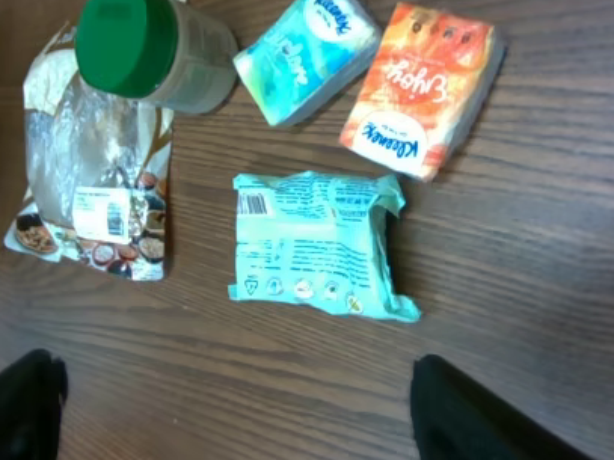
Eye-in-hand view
In order to be centred horizontally, the bottle would have to be shifted to the right.
Gripper direction (vertical, image) to get away from the bottle: down.
As viewed by the camera, the green cap at (x=125, y=39) sits, relative to the gripper fingers, on the left.
